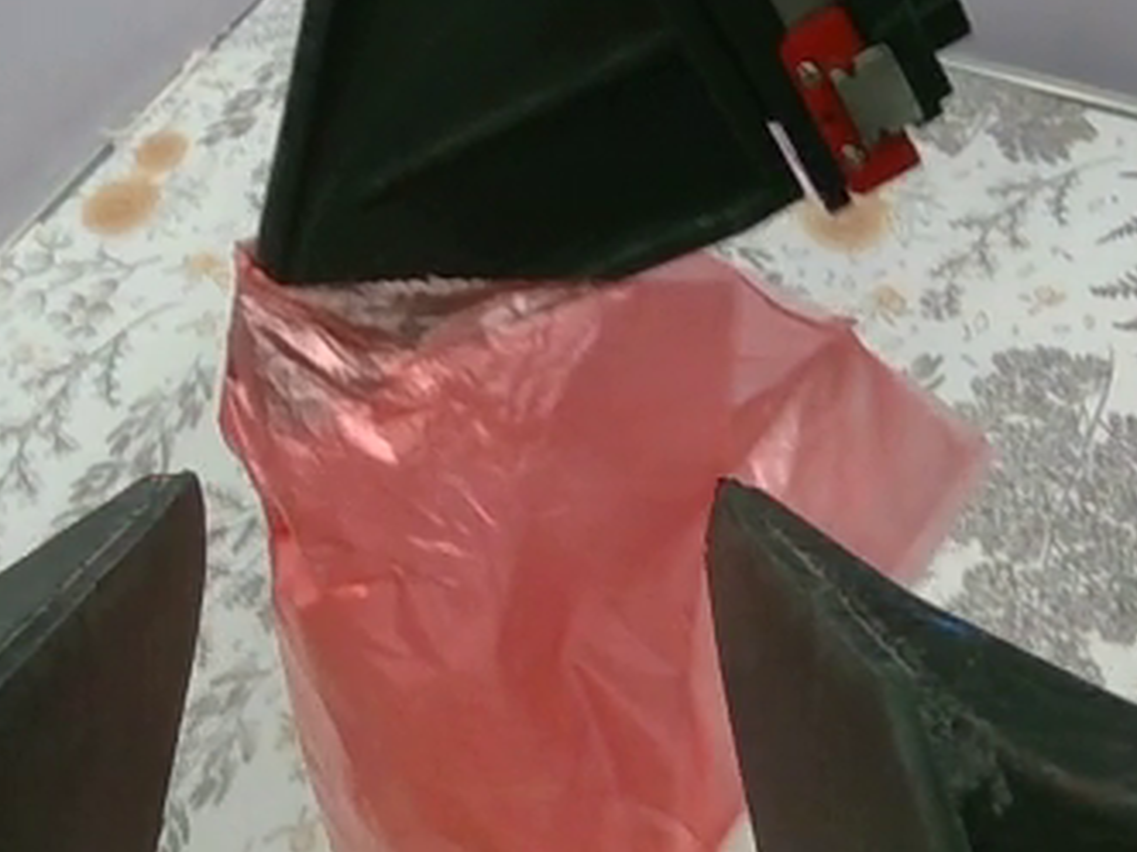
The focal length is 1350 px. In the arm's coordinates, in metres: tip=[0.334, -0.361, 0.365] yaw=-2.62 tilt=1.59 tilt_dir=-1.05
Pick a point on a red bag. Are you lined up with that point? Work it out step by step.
Red bag: at (482, 465)
Spot straight below the gripper: (498, 686)
Offset right in the picture ≈ 0.000 m
Offset up in the picture ≈ 0.021 m
Picture right, in the arm's axes = (cos(yaw), sin(yaw)) = (cos(-2.62), sin(-2.62)) = (-0.867, -0.498)
Picture up, in the arm's axes = (-sin(yaw), cos(yaw)) = (0.498, -0.867)
Move = offset right × picture right + offset up × picture up = 0.000 × (-0.867, -0.498) + 0.021 × (0.498, -0.867) = (0.010, -0.018) m
New position = tip + move = (0.334, -0.361) + (0.010, -0.018) = (0.344, -0.379) m
Length of the move = √(0.010² + (-0.018)²) = 0.021 m
Lined up (within 0.02 m)? 0.021 ≥ 0.02, so no
